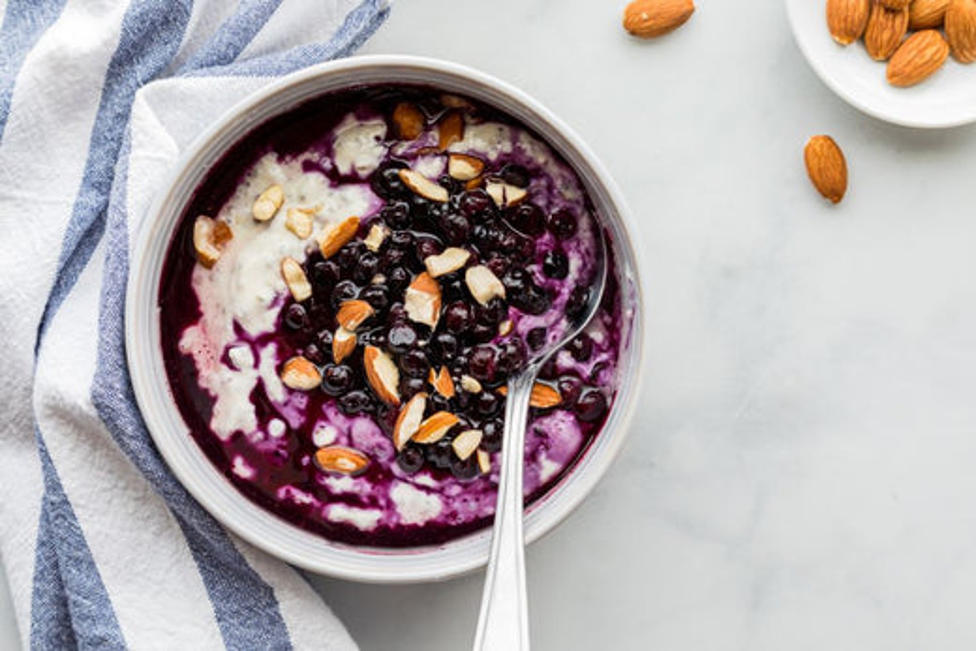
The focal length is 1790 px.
Prompt: How much jaw opening does the whole almond at (x=826, y=167) require? Tell me briefly.
Response: A grasp on the whole almond at (x=826, y=167) requires a jaw opening of about 1.4 centimetres.

Prompt: What's the white ceramic bowl at (x=175, y=424)'s width? Tell me briefly.
Response: For the white ceramic bowl at (x=175, y=424), the width is 16.2 centimetres.

Prompt: What is the true length of the whole almond at (x=826, y=167), not its size in pixels? Tell me briefly.
Response: The maximum extent of the whole almond at (x=826, y=167) is roughly 2.4 centimetres.

Prompt: Along its longest axis, how long is the sliced almond at (x=381, y=374)? Tell me briefly.
Response: The true length of the sliced almond at (x=381, y=374), not its pixel size, is 2.0 centimetres.

Prompt: What is the length of the chopped almond at (x=410, y=421) at its widest or tallest, whichever is longer? Tell me briefly.
Response: The estimate for the length of the chopped almond at (x=410, y=421) is 2.0 centimetres.

Prompt: width of the sliced almond at (x=381, y=374)? Tell me briefly.
Response: From the image, the width of the sliced almond at (x=381, y=374) is estimated at 1.0 centimetres.

